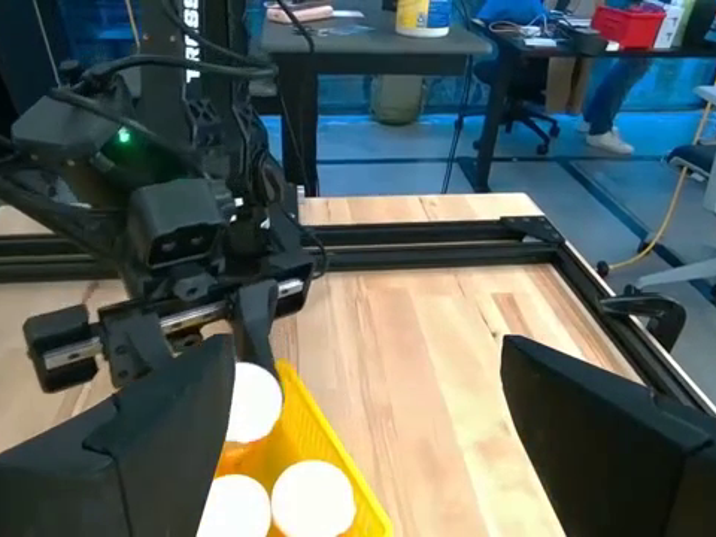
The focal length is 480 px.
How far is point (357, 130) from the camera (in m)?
3.39
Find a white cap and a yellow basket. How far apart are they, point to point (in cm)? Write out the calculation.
White cap: at (312, 494), depth ≈ 26.5 cm
Yellow basket: at (302, 439), depth ≈ 34.7 cm
Offset across the image ≈ 1.1 cm
Depth offset = 34.7 - 26.5 = 8.2 cm
Total distance = √(offset across the image² + depth offset²) = √(1.1² + 8.2²) = 8.3 cm
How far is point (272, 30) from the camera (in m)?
1.02
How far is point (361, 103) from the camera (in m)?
3.46
